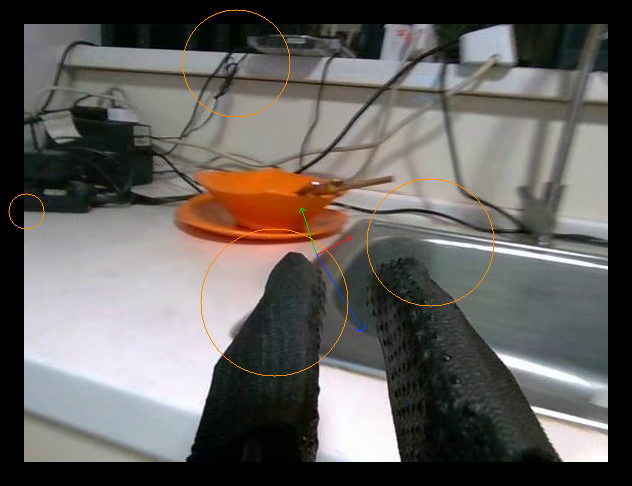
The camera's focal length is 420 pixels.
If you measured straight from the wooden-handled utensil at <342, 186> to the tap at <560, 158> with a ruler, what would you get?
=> around 30.7 cm
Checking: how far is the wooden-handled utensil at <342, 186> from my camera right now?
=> around 48.5 cm
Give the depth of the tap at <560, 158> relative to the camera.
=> around 54.6 cm
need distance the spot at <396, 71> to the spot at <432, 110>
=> around 8.3 cm
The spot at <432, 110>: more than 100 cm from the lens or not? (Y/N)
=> N
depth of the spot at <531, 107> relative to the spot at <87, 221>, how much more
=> around 7.9 cm
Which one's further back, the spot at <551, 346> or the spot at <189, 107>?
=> the spot at <189, 107>
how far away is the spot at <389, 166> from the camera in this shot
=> around 67.9 cm
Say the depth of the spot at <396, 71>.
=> around 60.6 cm
